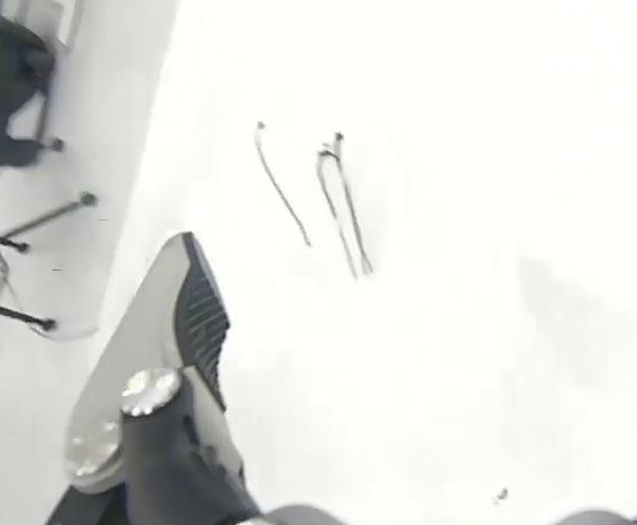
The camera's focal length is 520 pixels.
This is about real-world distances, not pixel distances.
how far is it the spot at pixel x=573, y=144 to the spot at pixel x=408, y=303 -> It's about 13.9 centimetres.
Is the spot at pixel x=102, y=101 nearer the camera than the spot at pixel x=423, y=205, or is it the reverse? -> It's the spot at pixel x=423, y=205.
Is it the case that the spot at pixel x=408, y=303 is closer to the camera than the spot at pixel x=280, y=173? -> yes
